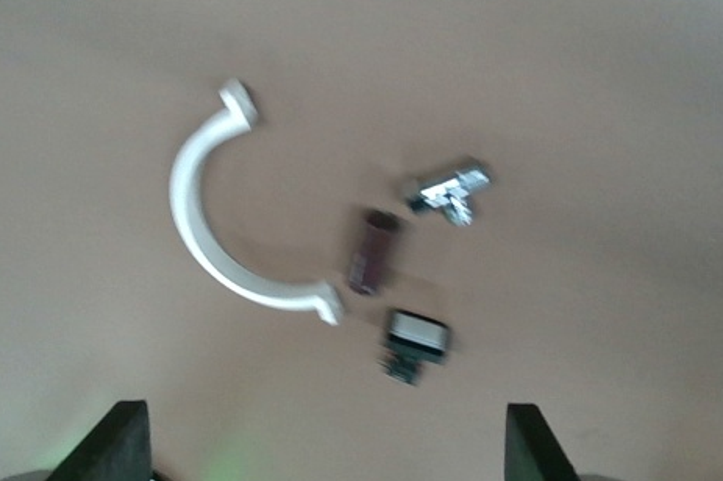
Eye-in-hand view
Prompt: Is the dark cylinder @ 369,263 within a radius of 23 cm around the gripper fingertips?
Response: No

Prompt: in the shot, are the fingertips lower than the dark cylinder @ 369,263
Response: Yes

